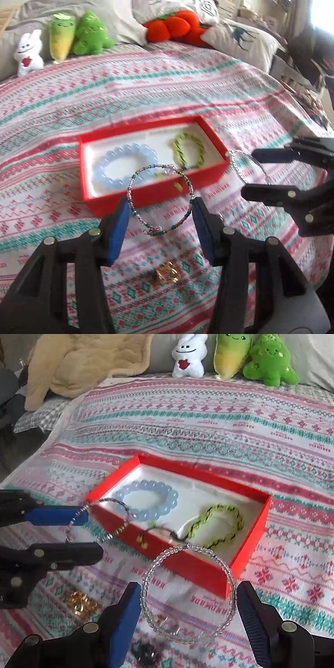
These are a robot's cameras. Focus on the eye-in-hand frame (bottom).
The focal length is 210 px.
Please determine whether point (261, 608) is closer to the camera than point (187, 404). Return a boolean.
True
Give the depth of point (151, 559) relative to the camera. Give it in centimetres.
22.0 cm
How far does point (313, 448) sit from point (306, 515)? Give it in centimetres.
15.9 cm
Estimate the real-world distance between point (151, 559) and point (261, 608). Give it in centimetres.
15.3 cm
